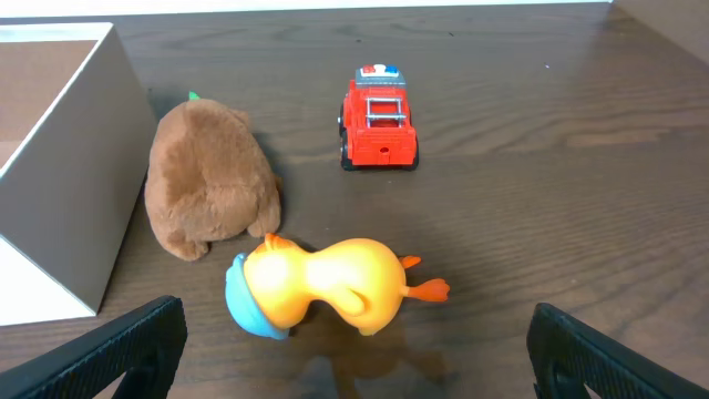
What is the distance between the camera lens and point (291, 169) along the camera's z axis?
31.2cm

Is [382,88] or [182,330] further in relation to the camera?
[382,88]

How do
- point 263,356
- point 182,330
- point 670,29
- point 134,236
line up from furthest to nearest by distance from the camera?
point 670,29, point 134,236, point 263,356, point 182,330

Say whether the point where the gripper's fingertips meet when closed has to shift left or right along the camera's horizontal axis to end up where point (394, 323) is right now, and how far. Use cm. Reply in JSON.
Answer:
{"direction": "right", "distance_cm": 2.7}

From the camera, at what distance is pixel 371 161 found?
28.6 cm

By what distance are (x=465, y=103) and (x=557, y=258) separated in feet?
0.64

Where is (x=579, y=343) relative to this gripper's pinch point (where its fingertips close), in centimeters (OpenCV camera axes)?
(4.7, -0.5, -2.3)

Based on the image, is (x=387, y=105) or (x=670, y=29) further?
(x=670, y=29)

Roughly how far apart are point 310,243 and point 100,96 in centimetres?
17.6

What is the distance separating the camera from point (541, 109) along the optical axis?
38.2 centimetres

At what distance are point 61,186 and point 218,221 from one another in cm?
8.6

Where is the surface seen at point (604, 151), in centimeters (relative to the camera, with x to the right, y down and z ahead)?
(24.0, -4.4, 33.8)

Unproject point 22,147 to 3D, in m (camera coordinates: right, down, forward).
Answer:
(-0.162, -0.025, 0.175)

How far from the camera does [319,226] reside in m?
0.27

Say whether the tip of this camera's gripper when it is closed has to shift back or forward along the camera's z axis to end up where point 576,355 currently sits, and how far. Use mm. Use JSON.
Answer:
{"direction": "back", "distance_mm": 21}

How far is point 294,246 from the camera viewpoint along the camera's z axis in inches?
7.93

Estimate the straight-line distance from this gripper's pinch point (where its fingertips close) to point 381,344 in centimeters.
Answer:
13.3

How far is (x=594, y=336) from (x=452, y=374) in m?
0.15

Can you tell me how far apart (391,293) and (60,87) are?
327 mm

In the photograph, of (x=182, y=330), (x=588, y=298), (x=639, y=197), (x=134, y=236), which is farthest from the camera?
(x=639, y=197)

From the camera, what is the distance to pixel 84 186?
0.720ft

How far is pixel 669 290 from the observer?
24.3 cm

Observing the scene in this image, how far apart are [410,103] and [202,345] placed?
0.970ft

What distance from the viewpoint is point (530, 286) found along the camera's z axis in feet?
0.80

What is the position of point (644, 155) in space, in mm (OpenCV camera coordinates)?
(277, -40, 336)

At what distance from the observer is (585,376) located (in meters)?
0.07

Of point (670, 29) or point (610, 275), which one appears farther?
point (670, 29)
